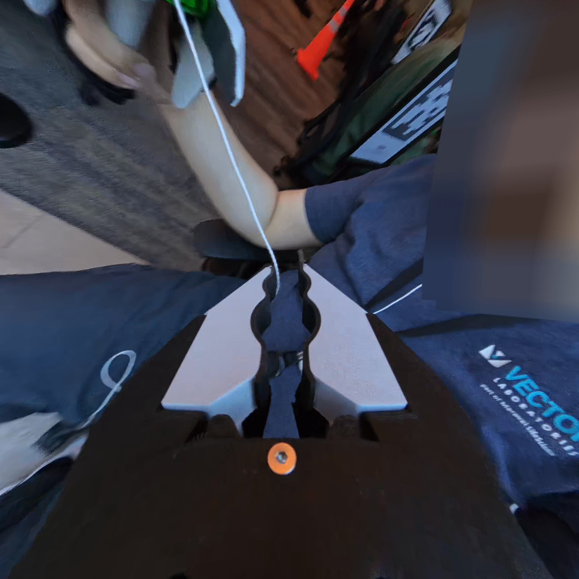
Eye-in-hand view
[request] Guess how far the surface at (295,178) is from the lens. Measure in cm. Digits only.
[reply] 143.4
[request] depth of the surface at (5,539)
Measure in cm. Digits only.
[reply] 22.5
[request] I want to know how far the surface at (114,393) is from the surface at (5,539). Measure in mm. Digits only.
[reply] 137
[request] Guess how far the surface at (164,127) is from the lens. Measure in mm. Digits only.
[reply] 1267
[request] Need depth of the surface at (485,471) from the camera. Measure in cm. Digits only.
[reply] 5.1
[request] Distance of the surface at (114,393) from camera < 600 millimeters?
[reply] Yes
